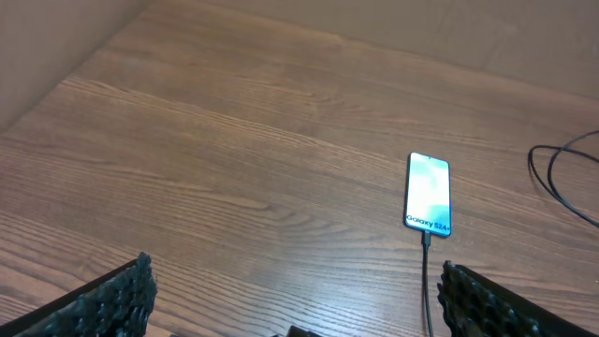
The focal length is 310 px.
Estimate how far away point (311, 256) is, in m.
0.44
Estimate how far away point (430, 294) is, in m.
0.43
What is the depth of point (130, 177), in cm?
48.2
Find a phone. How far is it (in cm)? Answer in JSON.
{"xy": [427, 214], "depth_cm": 49.9}
